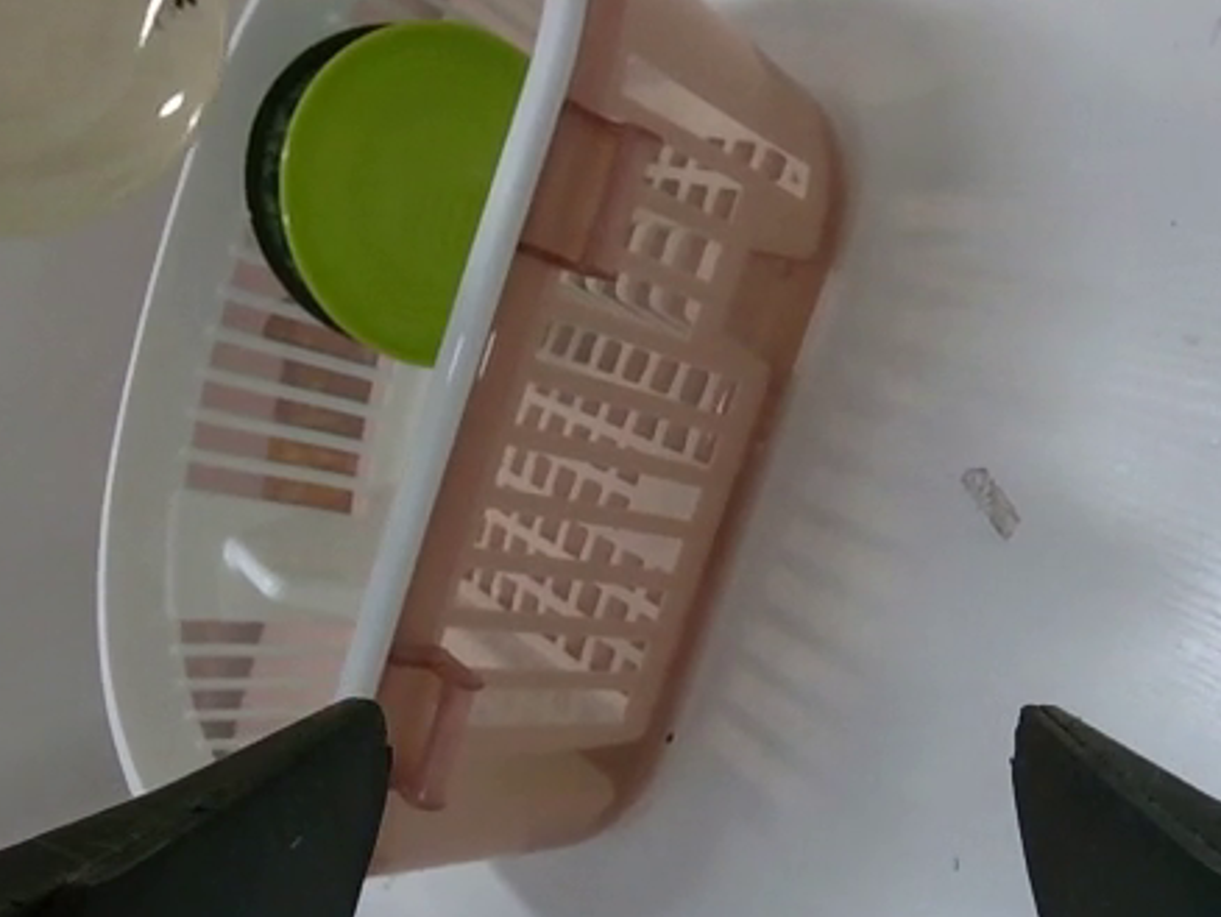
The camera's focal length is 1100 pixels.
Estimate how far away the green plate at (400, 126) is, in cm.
47.6
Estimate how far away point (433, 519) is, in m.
0.341
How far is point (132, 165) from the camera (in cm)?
33.4
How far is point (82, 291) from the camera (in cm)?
67.3
